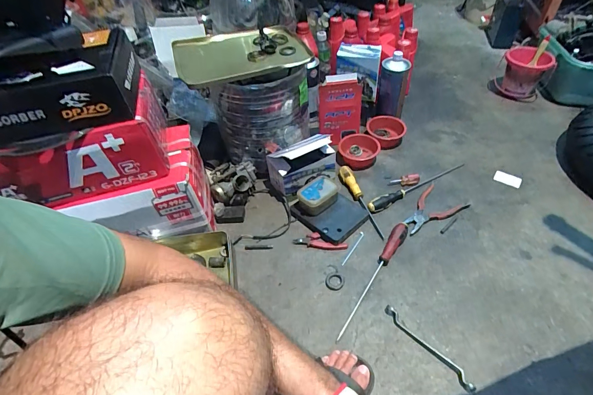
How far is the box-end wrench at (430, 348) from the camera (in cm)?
61.1
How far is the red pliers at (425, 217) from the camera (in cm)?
82.6
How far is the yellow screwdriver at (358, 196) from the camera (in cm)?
84.9
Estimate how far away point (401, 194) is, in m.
0.879
